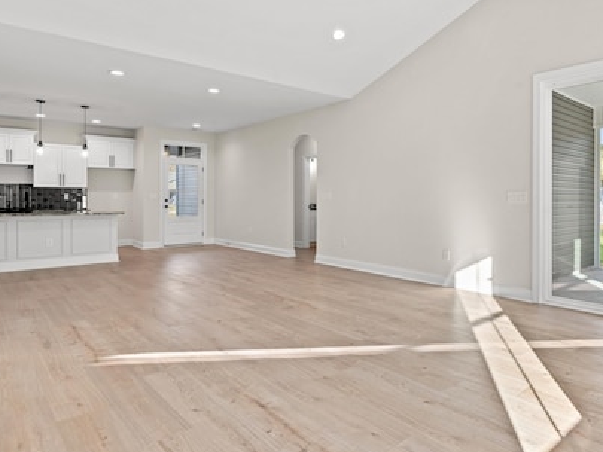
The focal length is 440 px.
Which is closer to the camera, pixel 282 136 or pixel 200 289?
pixel 200 289

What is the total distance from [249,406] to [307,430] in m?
0.42

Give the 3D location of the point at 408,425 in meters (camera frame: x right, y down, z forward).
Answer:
(0.54, 0.98, 2.17)

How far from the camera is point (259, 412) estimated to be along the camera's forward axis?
242 centimetres

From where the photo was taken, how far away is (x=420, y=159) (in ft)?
18.1

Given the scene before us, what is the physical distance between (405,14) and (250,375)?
4.21 metres

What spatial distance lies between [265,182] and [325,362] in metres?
6.20

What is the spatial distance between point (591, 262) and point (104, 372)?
4.24 metres

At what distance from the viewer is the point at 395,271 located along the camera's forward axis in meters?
6.00

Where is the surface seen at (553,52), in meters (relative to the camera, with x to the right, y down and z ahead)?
(2.57, -1.77, 4.01)

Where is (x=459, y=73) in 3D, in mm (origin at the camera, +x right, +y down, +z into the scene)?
(1910, -1847, 4935)

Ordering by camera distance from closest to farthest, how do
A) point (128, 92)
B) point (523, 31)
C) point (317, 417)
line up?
point (317, 417), point (523, 31), point (128, 92)

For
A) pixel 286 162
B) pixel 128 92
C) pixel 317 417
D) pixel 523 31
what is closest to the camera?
pixel 317 417

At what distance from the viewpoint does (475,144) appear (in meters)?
4.80

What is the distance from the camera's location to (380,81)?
611cm

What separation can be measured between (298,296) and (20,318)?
260 centimetres

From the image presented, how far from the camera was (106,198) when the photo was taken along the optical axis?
10.5 meters

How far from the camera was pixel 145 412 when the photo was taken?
2505mm

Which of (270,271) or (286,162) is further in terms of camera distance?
(286,162)

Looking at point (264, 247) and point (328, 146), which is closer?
point (328, 146)

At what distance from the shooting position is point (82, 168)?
9.81m

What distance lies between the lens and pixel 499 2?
14.5 ft

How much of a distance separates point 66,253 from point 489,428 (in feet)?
24.9
